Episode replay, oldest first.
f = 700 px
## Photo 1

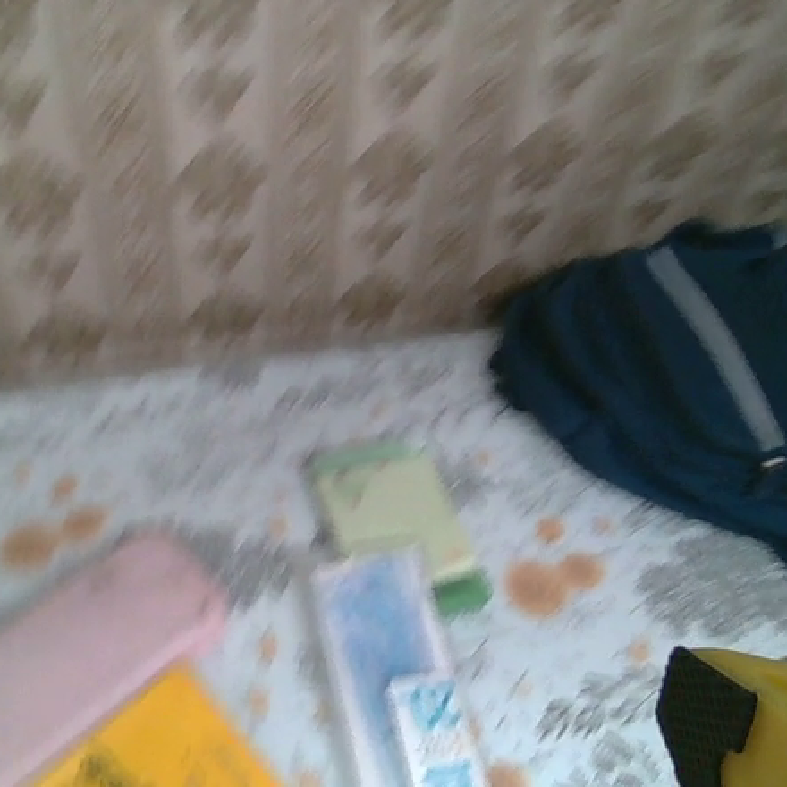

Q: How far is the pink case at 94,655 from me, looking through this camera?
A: The pink case at 94,655 sits 419 mm from the camera.
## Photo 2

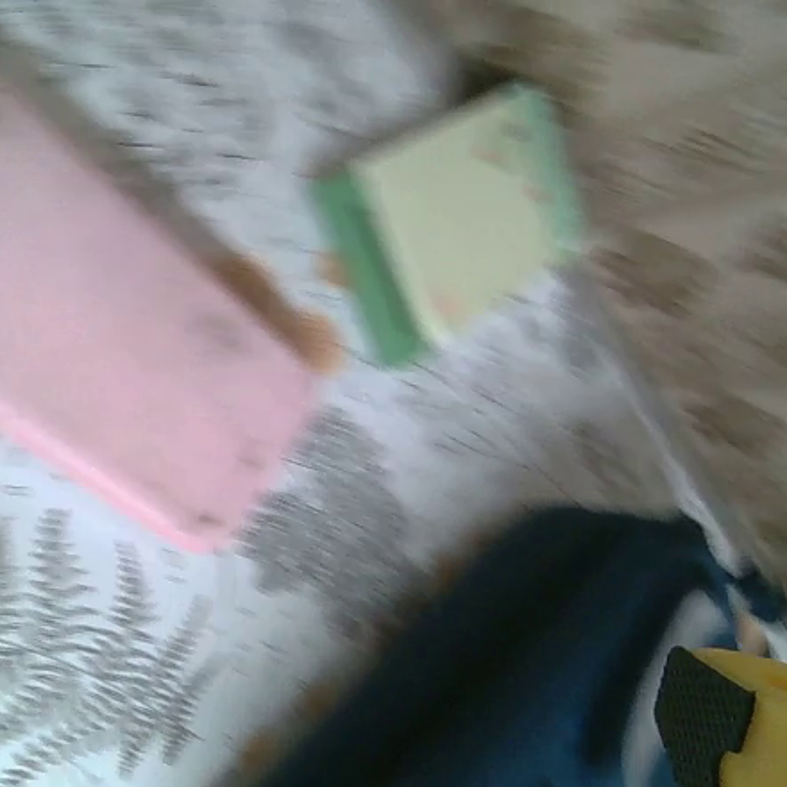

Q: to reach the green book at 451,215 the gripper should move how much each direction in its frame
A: The end effector reaches the green book at 451,215 with its fingertips after moving 68 mm right, 18 mm up and 280 mm forward.
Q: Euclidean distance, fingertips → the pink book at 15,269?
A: The straight-line distance between the gripper tips and the pink book at 15,269 is 180 mm.
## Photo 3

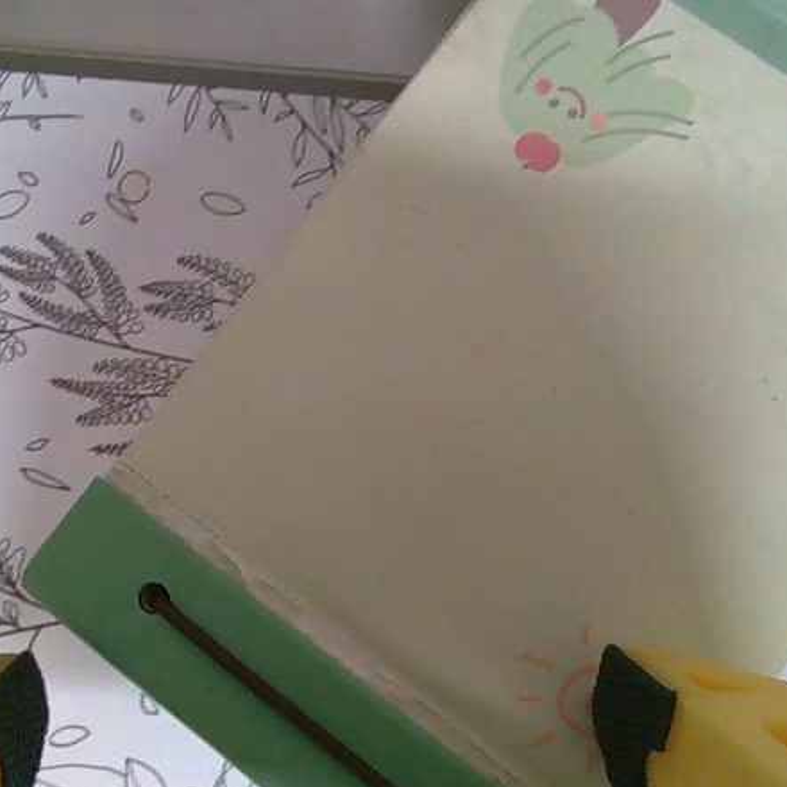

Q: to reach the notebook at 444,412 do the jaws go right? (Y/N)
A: Y
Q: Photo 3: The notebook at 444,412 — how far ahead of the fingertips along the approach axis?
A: Looking down the gripper's axis, the fingertips are behind the notebook at 444,412 by 29 mm.
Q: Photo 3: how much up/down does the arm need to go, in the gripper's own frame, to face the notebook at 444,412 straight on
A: The TCP, moving up or down in the tool frame to center on the notebook at 444,412, needs to go 27 mm up.
